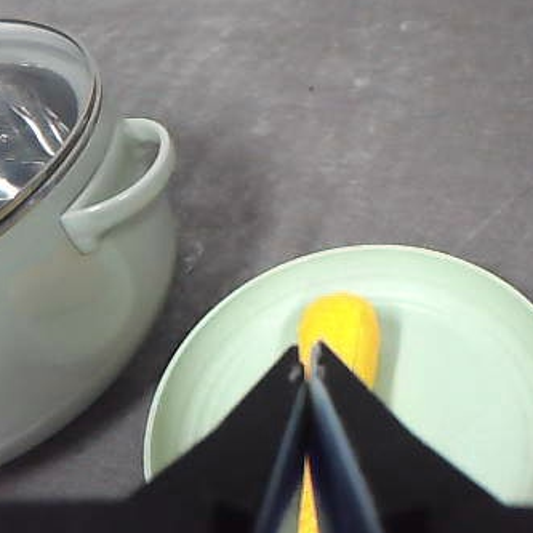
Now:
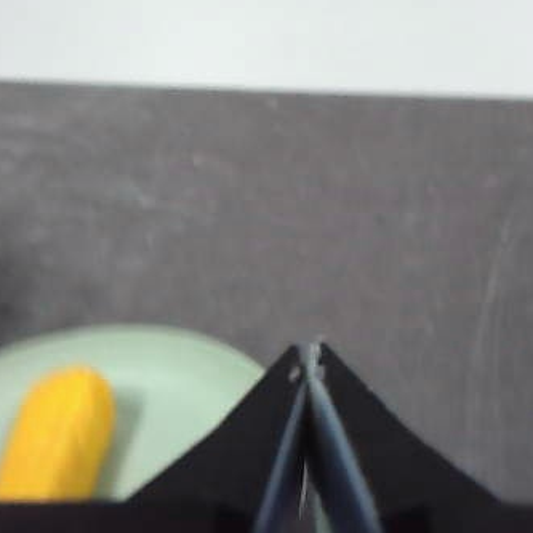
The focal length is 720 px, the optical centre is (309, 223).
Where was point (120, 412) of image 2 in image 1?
[384, 328]
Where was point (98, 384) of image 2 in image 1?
[361, 307]
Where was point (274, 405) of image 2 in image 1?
on the gripper
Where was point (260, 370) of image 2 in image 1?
[518, 290]
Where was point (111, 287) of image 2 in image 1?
[343, 185]
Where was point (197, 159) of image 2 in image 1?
[405, 24]
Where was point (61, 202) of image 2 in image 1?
[277, 87]
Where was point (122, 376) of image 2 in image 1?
[375, 288]
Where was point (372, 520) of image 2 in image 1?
on the gripper
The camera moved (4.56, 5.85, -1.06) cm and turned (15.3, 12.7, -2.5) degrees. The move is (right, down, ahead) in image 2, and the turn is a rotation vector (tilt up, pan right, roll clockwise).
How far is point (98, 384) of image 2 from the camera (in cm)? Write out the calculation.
Match in image 1: (361, 307)
Lens distortion: small
Without the rotation = (361, 307) rotated by (-15.3, -12.7, 2.5) degrees = (189, 515)
Shift in y = 515 - 384 = 131 px
Pixels from centre = 515 - 223 = 292 px
Depth = (focal length * move down - pixels from centre * move ahead) / shift = (720 * 5.85 - 292 * (-1.06)) / 131 = (4212 - (-309.52)) / 131 = 4521.52 / 131 = 34.5 cm
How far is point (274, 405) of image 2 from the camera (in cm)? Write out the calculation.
Match in image 1: it moves with the camera, so can't triangulate
Estimated depth: about 10.3 cm
